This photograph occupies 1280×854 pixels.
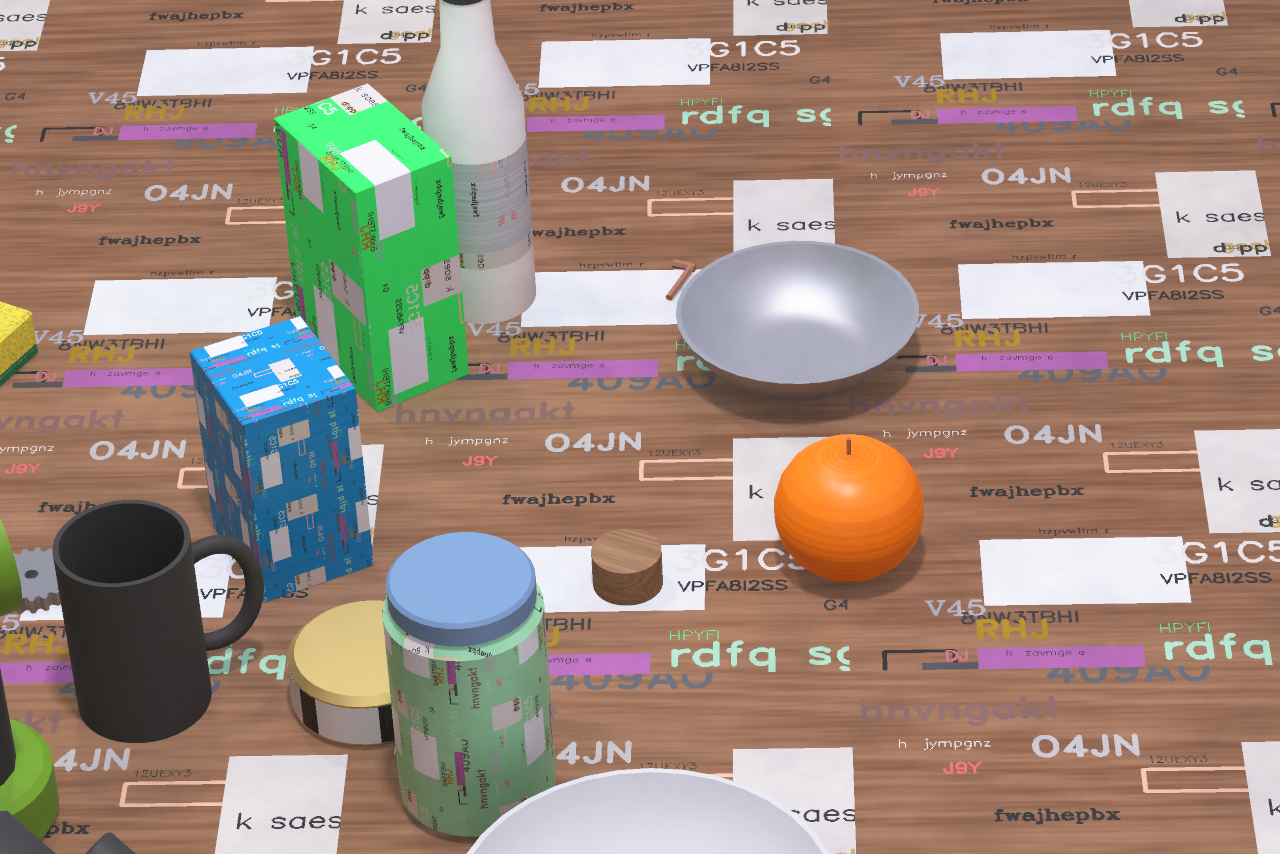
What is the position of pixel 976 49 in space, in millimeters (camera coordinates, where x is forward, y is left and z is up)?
(2564, -221, 248)

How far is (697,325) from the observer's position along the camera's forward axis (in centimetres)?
229.4

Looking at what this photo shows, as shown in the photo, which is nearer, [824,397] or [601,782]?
[601,782]

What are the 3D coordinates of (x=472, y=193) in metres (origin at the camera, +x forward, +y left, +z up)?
(2.284, 0.098, 0.137)

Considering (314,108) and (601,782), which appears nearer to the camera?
(601,782)

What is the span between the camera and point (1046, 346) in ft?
7.556

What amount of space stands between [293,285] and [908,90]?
1.494 ft

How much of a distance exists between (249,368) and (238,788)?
0.234 metres

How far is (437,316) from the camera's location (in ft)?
7.427

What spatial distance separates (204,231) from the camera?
243.0cm

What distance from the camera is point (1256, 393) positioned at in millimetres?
2260

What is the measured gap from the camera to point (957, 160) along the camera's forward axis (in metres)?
2.462

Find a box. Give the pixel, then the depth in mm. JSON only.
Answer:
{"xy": [373, 244], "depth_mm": 2208}

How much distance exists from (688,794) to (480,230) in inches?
18.68

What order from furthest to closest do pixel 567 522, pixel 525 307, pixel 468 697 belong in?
1. pixel 525 307
2. pixel 567 522
3. pixel 468 697

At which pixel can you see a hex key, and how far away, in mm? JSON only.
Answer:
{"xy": [682, 278], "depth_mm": 2364}

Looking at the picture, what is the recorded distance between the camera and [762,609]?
6.967 feet

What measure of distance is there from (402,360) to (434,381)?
0.102 ft

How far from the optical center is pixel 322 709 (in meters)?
2.035
